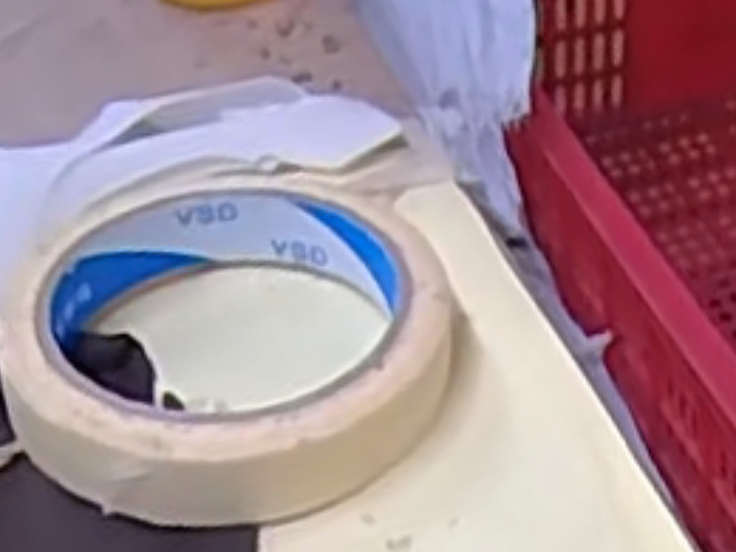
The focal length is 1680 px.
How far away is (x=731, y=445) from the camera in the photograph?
28.86 inches

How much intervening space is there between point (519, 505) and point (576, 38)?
0.783 meters

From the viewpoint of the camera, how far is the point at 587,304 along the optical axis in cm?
93.0

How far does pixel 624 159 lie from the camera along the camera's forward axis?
1.109 m

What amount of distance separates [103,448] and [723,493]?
47.3 cm

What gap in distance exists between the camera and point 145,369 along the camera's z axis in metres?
0.404

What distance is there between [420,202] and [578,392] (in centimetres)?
8.7

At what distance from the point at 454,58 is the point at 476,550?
1.553ft

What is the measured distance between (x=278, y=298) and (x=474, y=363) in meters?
0.057

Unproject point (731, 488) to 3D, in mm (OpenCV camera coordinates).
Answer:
(166, 98, 755)

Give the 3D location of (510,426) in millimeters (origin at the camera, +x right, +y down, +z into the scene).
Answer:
(32, 34, 377)

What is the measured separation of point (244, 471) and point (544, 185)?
0.560 metres

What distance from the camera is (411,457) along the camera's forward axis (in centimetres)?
37.0

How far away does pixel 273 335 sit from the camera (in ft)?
1.367

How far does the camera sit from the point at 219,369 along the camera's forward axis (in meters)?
0.404

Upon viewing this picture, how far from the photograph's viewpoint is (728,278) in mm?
1014

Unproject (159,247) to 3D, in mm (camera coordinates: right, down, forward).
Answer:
(-50, -7, 422)

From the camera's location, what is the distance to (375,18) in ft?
2.937
